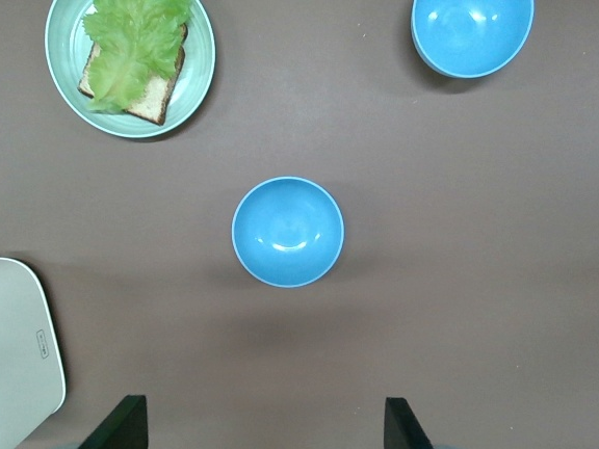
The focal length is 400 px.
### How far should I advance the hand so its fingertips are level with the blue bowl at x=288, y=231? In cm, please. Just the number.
36.5

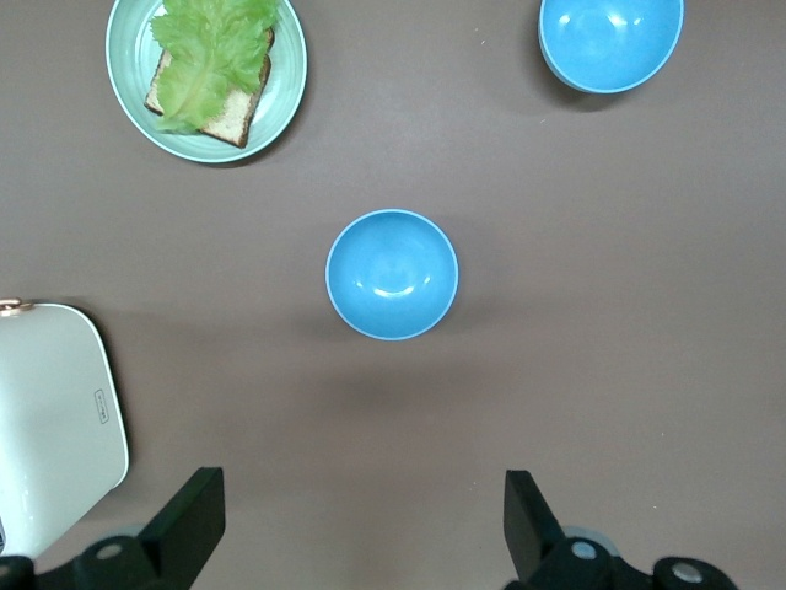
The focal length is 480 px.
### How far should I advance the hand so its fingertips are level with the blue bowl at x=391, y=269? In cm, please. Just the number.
36.4

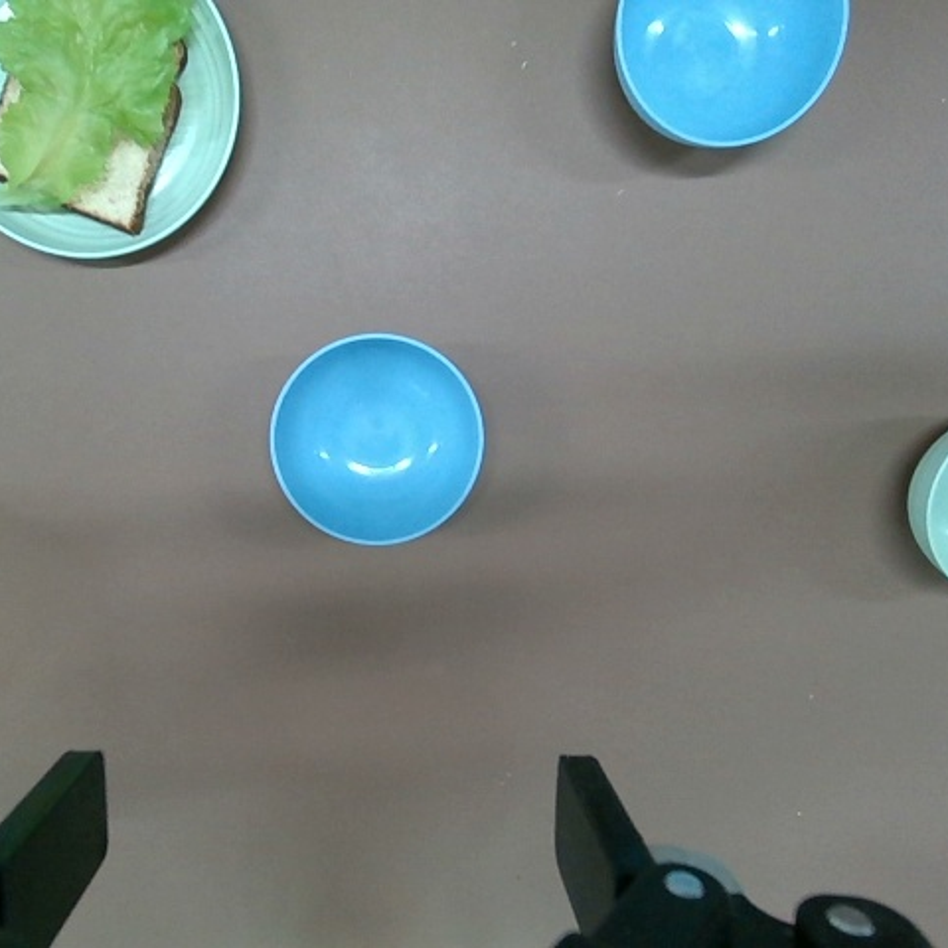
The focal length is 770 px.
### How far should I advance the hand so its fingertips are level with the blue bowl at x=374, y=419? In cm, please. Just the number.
36.2

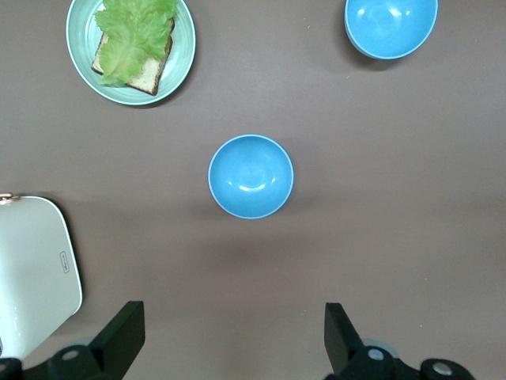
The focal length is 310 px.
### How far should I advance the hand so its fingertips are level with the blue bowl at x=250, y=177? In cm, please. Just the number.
36.5

